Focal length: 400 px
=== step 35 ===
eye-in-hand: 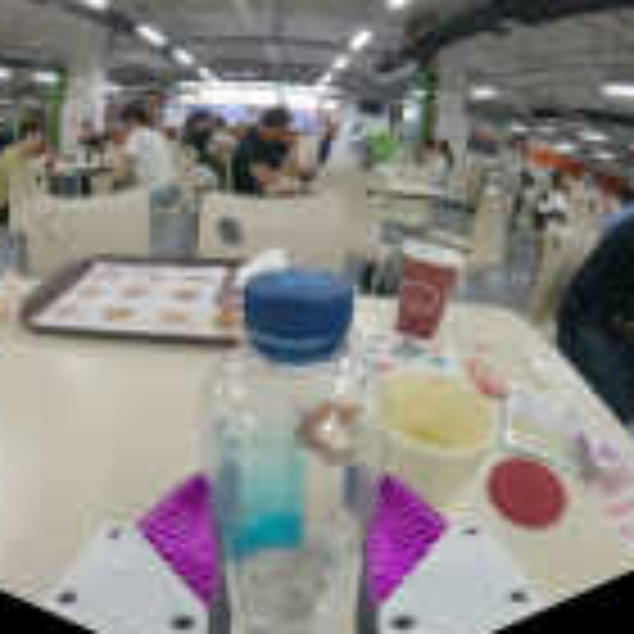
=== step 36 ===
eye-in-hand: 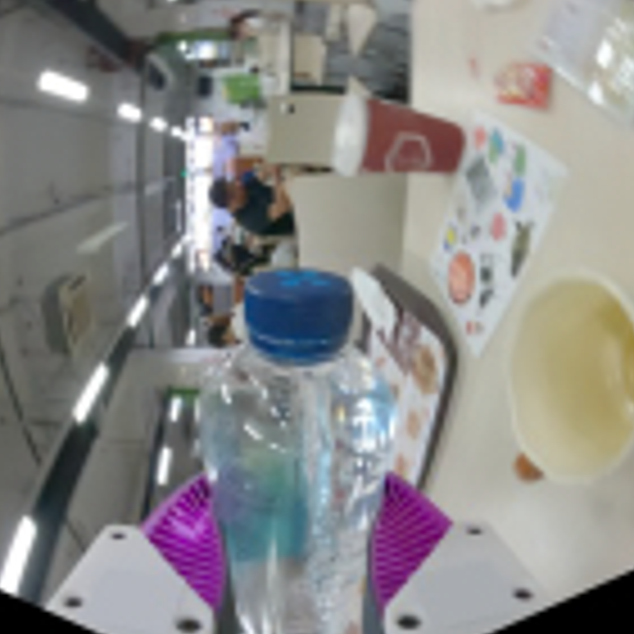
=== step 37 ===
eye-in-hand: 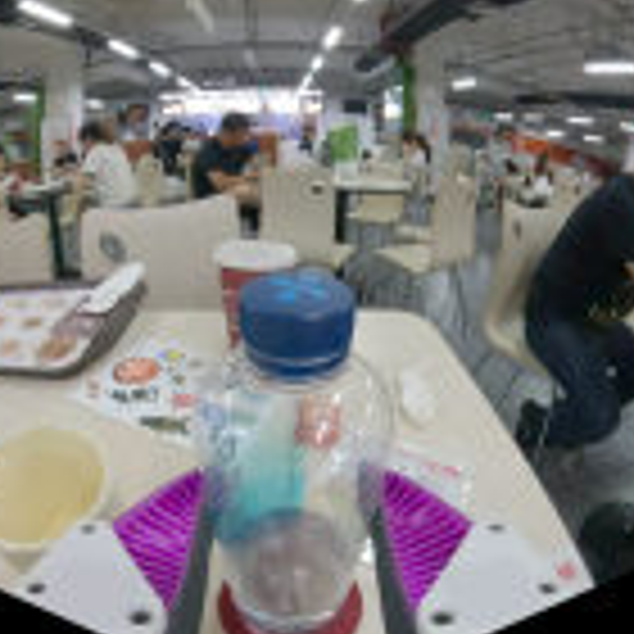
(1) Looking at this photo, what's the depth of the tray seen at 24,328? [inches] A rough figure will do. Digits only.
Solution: 19
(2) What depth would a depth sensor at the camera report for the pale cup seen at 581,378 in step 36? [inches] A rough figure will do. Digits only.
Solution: 7
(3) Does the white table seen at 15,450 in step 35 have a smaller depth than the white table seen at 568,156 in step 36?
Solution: no
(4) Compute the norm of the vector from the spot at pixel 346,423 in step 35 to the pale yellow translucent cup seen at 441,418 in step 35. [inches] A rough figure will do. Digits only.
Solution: 9
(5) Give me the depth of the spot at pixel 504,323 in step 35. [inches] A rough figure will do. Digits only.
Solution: 26
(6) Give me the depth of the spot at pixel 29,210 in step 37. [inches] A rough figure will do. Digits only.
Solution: 90
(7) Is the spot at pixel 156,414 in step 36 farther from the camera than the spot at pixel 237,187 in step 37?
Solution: yes
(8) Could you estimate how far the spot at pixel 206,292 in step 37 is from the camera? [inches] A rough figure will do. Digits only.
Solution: 32
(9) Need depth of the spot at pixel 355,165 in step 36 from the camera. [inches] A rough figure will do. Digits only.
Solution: 15
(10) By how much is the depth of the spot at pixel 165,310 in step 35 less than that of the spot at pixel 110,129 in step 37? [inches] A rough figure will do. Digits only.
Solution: 67
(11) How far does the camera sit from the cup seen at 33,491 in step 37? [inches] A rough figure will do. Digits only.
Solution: 7
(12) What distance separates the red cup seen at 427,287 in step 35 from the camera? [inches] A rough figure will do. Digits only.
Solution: 21
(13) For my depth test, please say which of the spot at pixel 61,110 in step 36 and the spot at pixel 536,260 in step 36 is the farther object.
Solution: spot at pixel 61,110 in step 36
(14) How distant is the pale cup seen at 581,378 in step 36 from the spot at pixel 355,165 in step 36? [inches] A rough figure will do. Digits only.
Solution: 11
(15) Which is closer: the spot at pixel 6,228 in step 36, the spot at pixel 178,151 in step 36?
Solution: spot at pixel 6,228 in step 36
